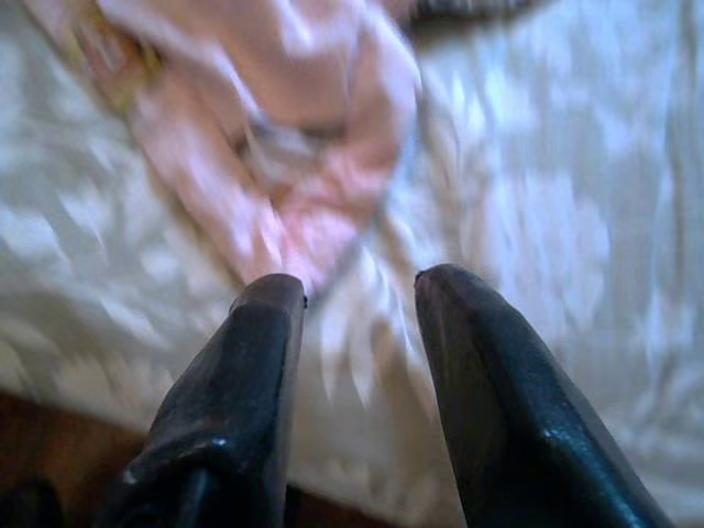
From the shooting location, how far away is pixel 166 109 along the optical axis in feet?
0.88

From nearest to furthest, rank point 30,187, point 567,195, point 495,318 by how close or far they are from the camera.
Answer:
point 495,318 → point 30,187 → point 567,195

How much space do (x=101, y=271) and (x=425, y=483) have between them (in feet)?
0.77

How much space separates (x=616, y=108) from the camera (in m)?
0.33

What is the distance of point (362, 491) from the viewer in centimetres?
29.2

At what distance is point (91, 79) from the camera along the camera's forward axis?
10.94 inches

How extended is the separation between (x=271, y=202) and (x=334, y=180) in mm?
40

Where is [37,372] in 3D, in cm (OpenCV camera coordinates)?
(-19.4, 7.2, 27.7)

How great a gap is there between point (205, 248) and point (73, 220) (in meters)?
0.08

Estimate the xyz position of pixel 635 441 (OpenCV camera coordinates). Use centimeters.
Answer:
(18.1, 11.6, 27.5)

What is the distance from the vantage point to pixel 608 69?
336mm

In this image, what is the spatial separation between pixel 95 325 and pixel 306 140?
16.5 centimetres

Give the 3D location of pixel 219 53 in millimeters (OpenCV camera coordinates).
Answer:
(-75, -119, 258)

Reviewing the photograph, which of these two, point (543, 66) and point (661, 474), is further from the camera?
point (543, 66)

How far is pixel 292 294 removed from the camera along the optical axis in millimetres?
85

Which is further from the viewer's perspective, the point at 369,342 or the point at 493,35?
the point at 493,35

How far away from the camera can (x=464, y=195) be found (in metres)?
0.29

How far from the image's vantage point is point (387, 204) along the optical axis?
0.28 metres

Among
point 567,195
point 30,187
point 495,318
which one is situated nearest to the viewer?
point 495,318

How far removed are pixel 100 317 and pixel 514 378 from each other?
260 millimetres

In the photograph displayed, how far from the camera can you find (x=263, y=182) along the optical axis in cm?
26.3

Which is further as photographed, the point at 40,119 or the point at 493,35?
the point at 493,35

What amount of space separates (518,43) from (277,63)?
0.19m
